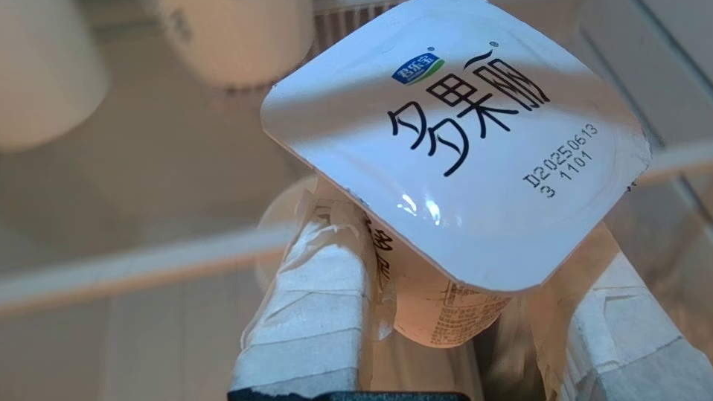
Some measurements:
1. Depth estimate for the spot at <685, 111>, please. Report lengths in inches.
I'd say 7.1 inches.
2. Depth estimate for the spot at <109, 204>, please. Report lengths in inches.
I'd say 12.3 inches.
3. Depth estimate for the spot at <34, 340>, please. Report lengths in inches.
I'd say 9.5 inches.
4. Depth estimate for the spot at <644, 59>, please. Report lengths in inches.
I'd say 7.9 inches.
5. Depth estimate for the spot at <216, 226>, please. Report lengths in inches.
I'd say 12.9 inches.
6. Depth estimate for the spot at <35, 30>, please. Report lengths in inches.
I'd say 6.3 inches.
